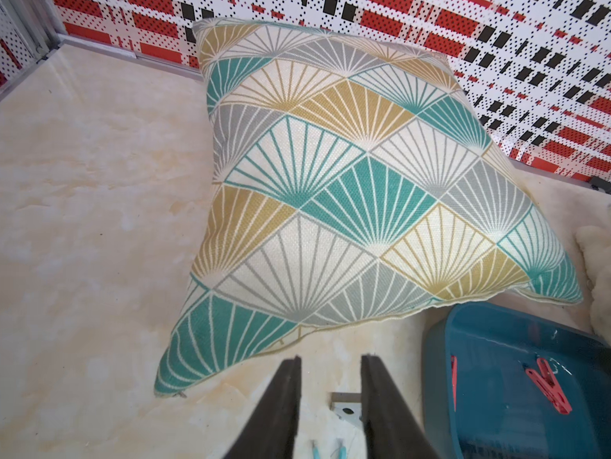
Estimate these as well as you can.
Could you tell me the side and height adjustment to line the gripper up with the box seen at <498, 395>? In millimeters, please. 202 mm right, 226 mm down
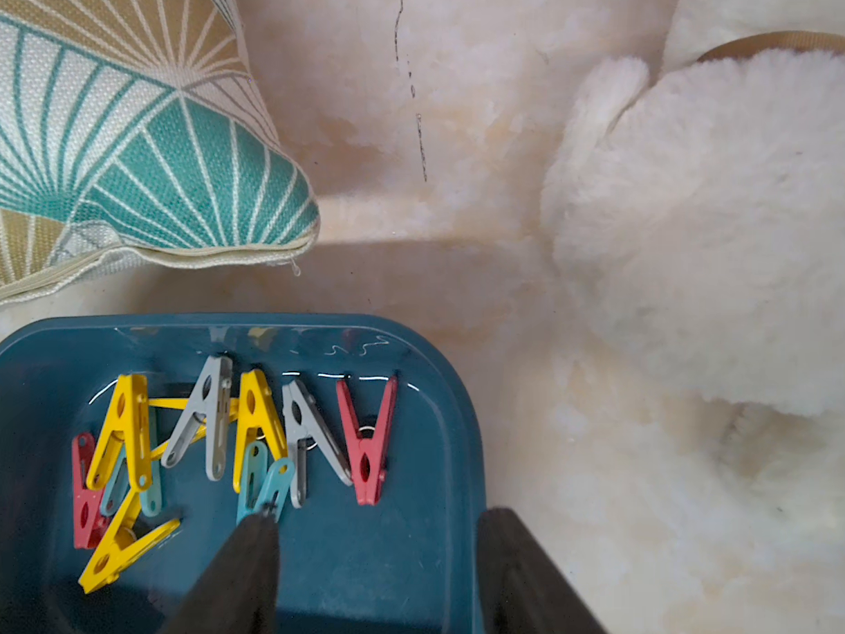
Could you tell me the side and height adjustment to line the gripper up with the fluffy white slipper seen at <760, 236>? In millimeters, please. 110 mm right, 40 mm up
